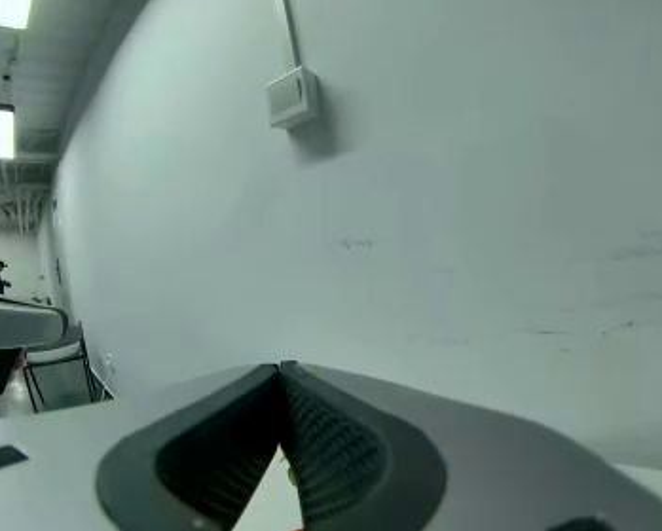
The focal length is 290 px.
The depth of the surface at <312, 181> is 0.490 m.
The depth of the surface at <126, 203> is 0.980 m.
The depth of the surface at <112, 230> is 1.113 m.
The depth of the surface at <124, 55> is 0.888 m.
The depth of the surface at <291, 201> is 0.523 m.
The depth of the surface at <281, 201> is 0.533 m.
